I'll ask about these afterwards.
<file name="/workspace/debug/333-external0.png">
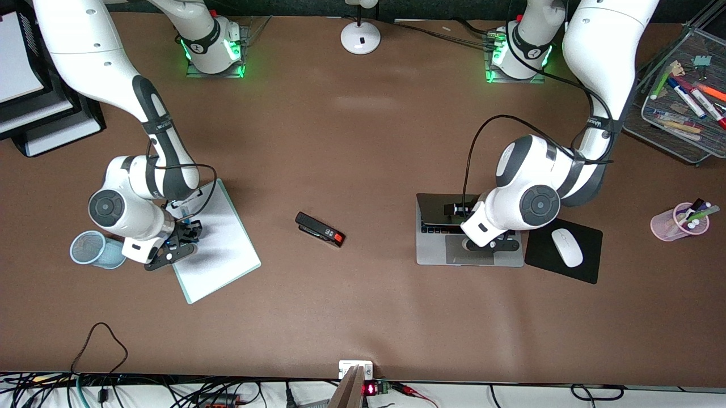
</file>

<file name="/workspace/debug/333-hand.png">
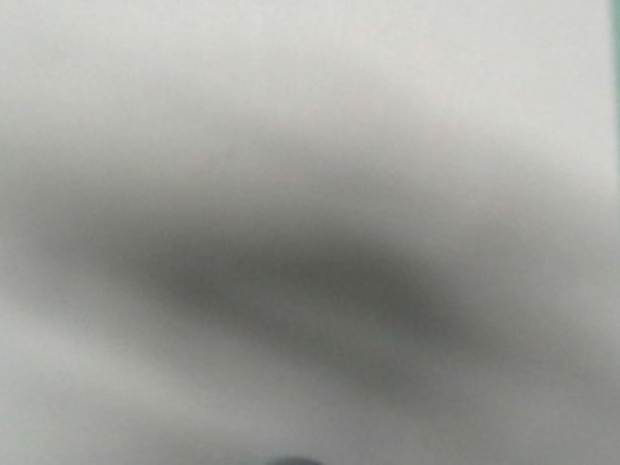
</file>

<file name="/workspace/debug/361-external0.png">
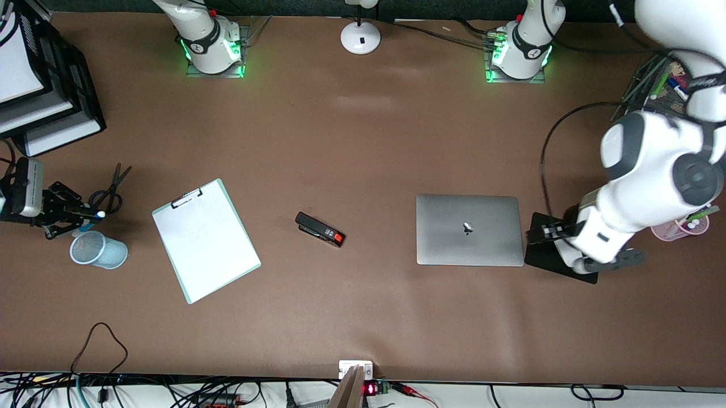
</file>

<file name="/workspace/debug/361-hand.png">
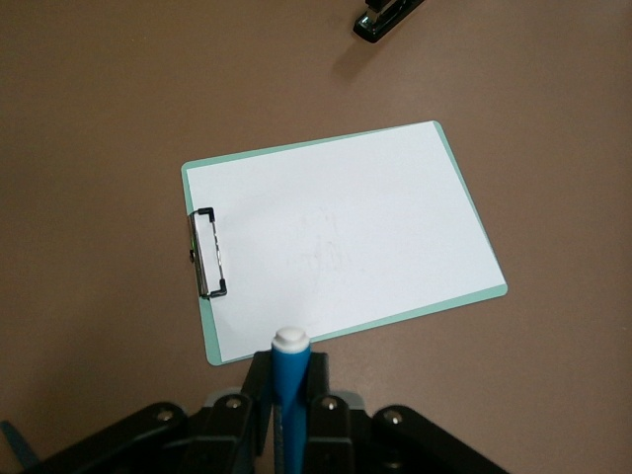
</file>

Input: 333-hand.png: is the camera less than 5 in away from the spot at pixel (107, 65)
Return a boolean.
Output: False
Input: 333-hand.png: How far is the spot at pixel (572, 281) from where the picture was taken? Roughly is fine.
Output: Approximately 6 in.
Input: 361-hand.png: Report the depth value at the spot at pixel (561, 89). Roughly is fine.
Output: Approximately 20 in.
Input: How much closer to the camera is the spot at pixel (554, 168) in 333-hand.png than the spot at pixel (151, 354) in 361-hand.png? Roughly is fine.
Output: 8 in.
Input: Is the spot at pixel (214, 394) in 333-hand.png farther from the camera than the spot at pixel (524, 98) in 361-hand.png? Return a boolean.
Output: False
